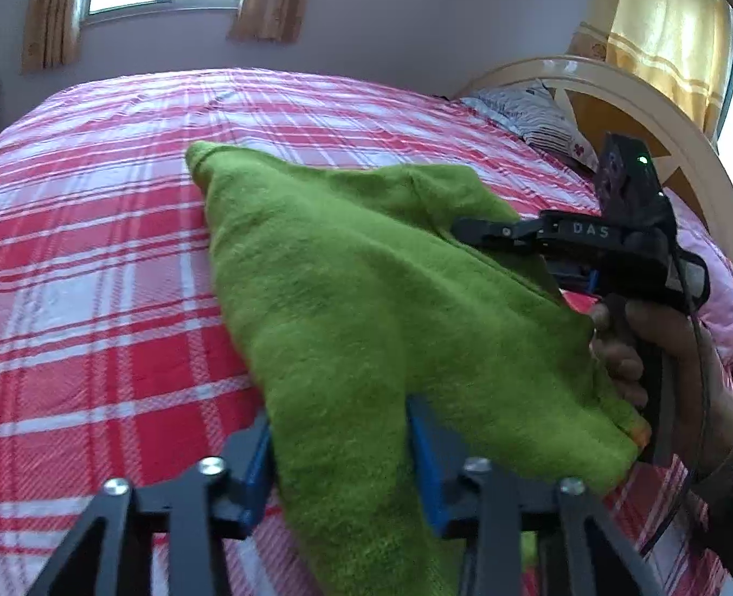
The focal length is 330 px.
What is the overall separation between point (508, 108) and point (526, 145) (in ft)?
0.980

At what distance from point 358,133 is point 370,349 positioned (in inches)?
17.85

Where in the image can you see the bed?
[54, 301]

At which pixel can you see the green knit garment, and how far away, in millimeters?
[352,285], 132 millimeters

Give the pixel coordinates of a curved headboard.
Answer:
(640, 106)

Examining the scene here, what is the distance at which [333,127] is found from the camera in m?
0.474

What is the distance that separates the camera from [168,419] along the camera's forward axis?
12.4 cm

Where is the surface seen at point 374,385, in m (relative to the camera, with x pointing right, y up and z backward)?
(0.003, -0.029, -0.108)

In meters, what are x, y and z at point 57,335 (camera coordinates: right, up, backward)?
(-0.175, -0.018, -0.126)

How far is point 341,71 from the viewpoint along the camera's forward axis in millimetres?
1754

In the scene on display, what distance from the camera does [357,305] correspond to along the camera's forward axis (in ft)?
0.417

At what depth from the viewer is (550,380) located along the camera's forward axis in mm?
157

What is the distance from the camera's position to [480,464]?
0.076 meters

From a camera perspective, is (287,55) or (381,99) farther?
(287,55)

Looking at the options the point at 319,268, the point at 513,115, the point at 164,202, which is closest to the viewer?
the point at 319,268

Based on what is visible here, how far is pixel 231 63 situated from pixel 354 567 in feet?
6.991

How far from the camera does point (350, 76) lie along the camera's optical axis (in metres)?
1.796

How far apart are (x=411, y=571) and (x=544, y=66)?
6.036 ft

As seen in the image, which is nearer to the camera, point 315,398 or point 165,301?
point 315,398

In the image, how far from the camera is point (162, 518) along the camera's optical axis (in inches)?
2.20
